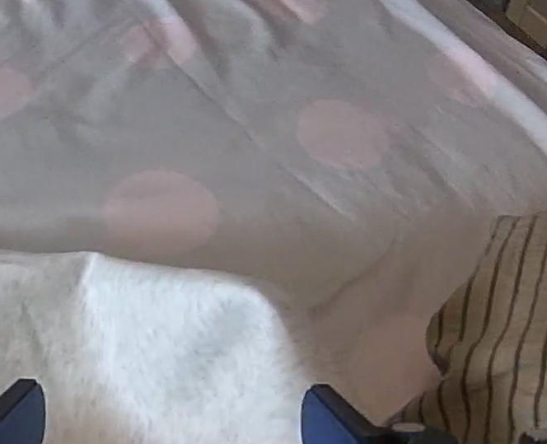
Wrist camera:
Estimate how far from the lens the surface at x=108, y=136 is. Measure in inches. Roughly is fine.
17 inches

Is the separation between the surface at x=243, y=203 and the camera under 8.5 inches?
no

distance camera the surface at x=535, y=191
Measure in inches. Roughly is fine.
18 inches

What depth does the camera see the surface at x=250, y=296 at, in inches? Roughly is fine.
9 inches

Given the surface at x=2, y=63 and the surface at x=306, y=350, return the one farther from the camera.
the surface at x=2, y=63

